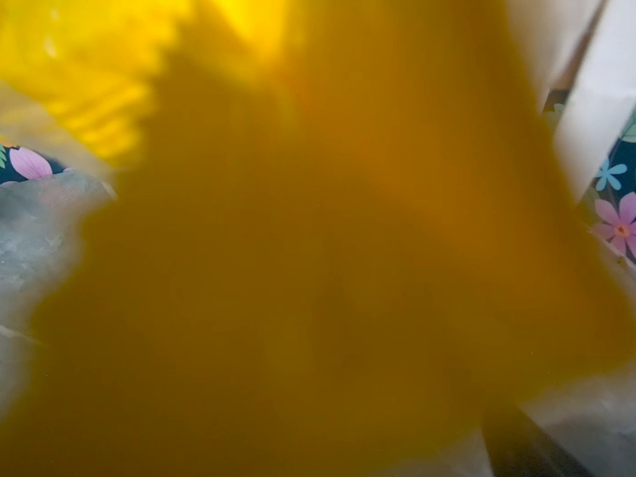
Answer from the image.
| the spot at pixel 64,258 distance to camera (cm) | 29.2 |
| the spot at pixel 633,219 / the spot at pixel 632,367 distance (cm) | 15.8 |
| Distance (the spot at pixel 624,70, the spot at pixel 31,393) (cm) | 31.7 |
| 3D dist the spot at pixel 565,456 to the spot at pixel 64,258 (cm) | 36.8 |
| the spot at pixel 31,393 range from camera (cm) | 20.7 |
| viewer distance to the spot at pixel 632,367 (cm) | 16.0 |
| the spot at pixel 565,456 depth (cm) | 6.4 |
